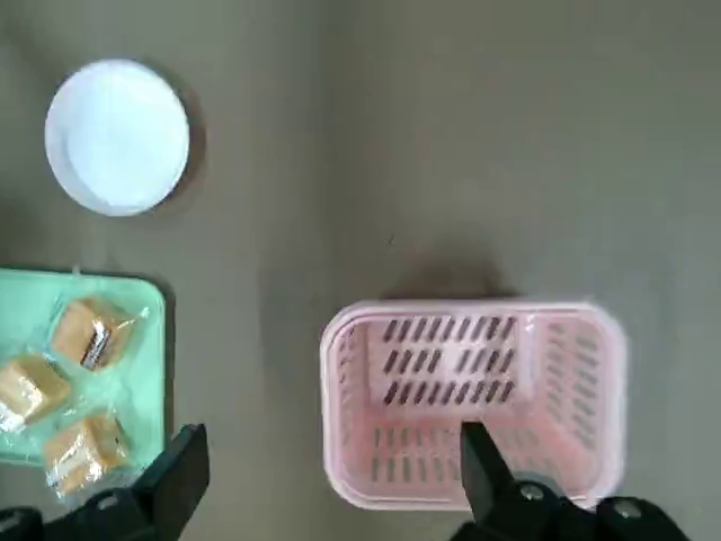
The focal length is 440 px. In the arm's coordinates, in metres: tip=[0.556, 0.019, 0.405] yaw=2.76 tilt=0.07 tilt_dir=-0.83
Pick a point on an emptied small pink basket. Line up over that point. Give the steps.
Emptied small pink basket: pixel (411, 369)
Going straight down, the gripper lands at: (370, 309)
Offset right in the picture ~ 0.044 m
Offset up in the picture ~ -0.102 m
Picture right, in the arm's axes = (cos(yaw), sin(yaw)) = (cos(2.76), sin(2.76)) = (-0.928, 0.372)
Picture up, in the arm's axes = (-sin(yaw), cos(yaw)) = (-0.372, -0.928)
Move = offset right * picture right + offset up * picture up = 0.044 * (-0.928, 0.372) + (-0.102) * (-0.372, -0.928) = (-0.003, 0.111) m
New position = tip + move = (0.556, 0.019) + (-0.003, 0.111) = (0.553, 0.130) m
Distance to move = sqrt((-0.003)**2 + 0.111**2) = 0.111 m
Lined up to begin with (within 0.02 m)? 0.111 >= 0.02, so no
